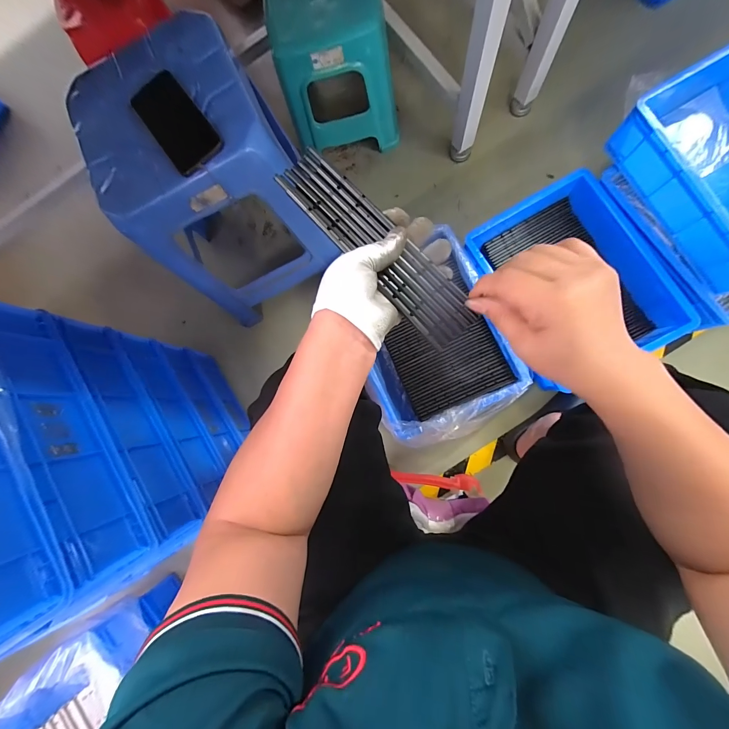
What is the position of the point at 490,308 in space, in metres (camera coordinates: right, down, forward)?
(0.102, -0.046, 0.253)

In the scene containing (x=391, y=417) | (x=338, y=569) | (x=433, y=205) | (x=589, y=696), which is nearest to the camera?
(x=589, y=696)

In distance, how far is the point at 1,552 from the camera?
11.49 inches

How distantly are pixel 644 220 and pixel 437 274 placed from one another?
0.684m

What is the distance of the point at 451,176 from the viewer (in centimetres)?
85.1

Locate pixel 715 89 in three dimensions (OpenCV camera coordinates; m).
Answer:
(0.750, -0.588, 0.665)

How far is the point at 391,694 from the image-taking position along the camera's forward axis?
0.154 metres

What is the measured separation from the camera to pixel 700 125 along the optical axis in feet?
2.166

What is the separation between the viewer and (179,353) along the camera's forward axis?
0.734 meters

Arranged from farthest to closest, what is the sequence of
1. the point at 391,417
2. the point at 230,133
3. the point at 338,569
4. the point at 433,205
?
the point at 433,205, the point at 391,417, the point at 230,133, the point at 338,569

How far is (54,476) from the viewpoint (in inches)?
14.31

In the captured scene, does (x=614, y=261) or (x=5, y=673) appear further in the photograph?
(x=5, y=673)

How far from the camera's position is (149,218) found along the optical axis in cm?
45.9

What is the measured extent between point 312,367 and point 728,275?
0.808 meters

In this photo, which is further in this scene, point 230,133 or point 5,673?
point 5,673

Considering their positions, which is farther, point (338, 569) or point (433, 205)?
point (433, 205)

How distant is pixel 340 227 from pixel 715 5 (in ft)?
4.665

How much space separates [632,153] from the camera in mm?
641

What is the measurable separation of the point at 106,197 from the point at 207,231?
45.9 cm

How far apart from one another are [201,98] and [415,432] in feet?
2.163

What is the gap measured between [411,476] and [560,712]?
55.4 centimetres

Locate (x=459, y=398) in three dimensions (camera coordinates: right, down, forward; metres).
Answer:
(0.212, 0.075, 0.694)

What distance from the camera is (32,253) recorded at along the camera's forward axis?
81.5 cm
